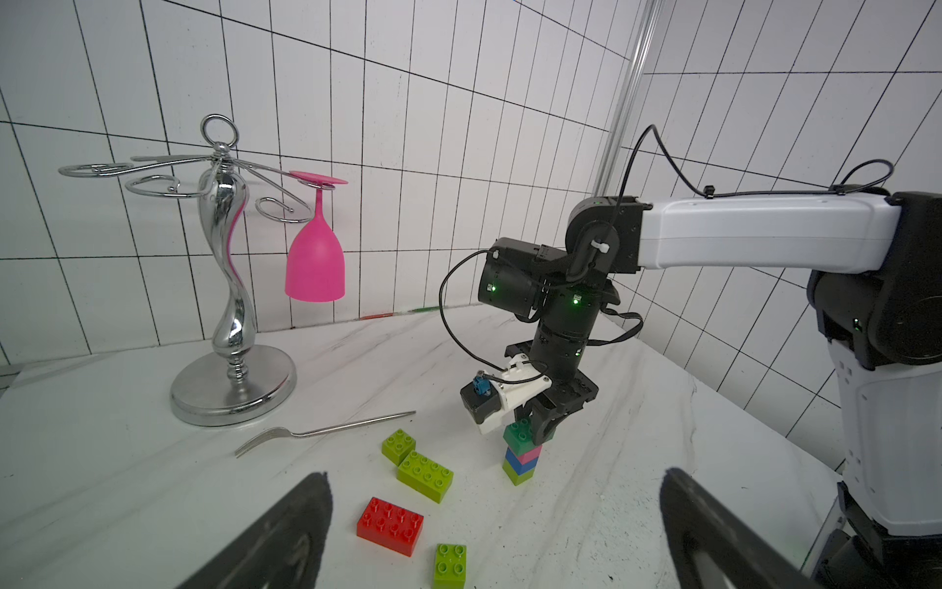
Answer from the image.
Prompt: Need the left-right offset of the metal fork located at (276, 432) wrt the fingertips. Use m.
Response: Left by 0.275 meters.

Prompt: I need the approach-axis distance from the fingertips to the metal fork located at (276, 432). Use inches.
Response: Approx. 9.7 inches.

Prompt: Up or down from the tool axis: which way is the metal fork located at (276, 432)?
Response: Down.

